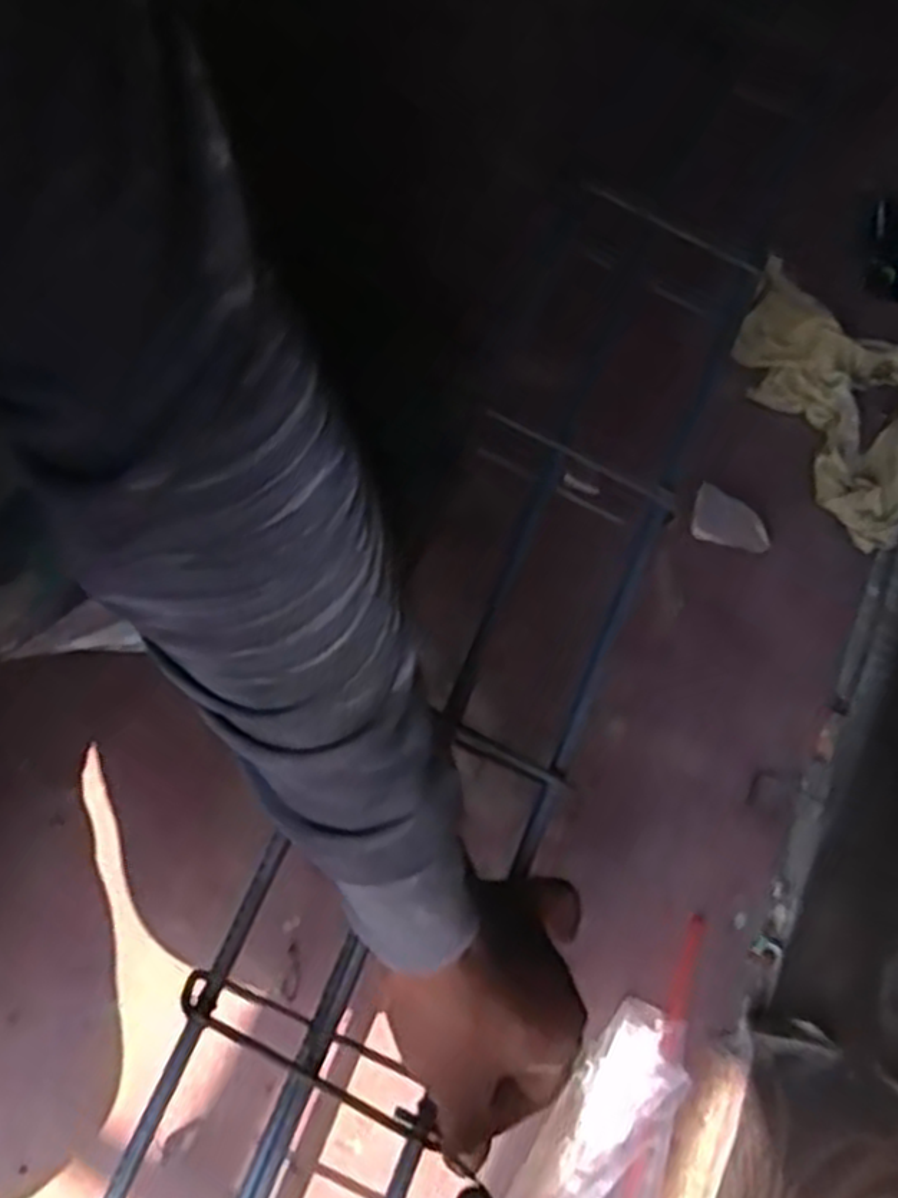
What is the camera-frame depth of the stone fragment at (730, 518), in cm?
78.7
